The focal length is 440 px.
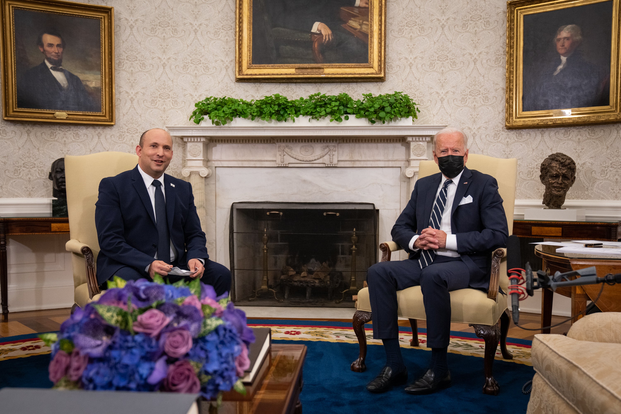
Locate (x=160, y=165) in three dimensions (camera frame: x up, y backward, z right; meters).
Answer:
(0.24, -2.53, -0.87)

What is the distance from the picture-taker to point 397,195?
4266mm

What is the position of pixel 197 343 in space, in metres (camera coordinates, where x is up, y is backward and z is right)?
(-0.30, -0.97, -0.25)

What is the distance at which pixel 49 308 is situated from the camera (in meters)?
4.17

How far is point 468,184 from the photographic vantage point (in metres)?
2.52

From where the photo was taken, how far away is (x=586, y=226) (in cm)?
342

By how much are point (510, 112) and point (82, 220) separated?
146 inches

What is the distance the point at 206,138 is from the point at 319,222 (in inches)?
53.6

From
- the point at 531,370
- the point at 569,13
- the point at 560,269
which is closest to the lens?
the point at 560,269

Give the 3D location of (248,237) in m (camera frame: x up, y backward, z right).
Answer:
(-0.31, -4.46, -0.64)

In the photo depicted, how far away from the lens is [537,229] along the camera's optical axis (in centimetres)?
355

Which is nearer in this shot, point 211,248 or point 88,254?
point 88,254

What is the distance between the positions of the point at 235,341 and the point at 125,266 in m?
1.57

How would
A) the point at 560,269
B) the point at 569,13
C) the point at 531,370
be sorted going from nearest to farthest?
the point at 560,269 < the point at 531,370 < the point at 569,13

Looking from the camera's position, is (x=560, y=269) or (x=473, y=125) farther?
(x=473, y=125)

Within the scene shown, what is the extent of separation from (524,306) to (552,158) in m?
1.37

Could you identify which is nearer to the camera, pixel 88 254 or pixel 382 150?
pixel 88 254

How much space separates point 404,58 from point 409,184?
1254 millimetres

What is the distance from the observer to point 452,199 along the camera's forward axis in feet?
8.39

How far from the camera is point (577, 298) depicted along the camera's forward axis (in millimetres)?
1935

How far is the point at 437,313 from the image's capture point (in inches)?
85.2

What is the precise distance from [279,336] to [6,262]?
7.96ft

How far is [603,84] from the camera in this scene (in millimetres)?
3844
